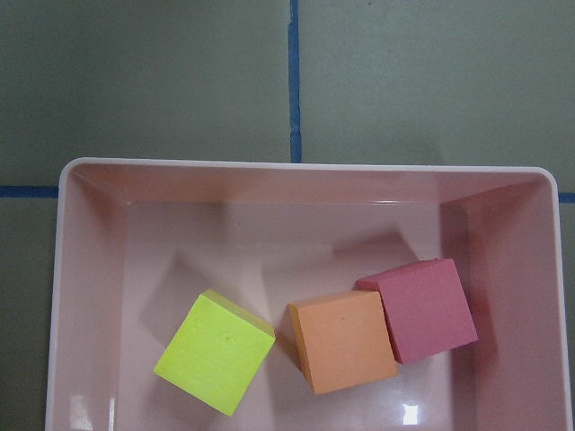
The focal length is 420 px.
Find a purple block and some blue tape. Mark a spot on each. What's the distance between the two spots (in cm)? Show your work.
Purple block: pixel (428, 316), depth: about 30.8 cm
Blue tape: pixel (294, 22), depth: about 39.1 cm
Gap in the image plane: about 27.4 cm
Depth gap = 39.1 - 30.8 = 8.3 cm
Distance = sqrt(gap in the image plane^2 + depth gap^2) = sqrt(27.4^2 + 8.3^2) = 28.6 cm
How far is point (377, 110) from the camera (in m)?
0.388
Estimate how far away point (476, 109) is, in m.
0.397
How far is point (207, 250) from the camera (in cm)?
35.8
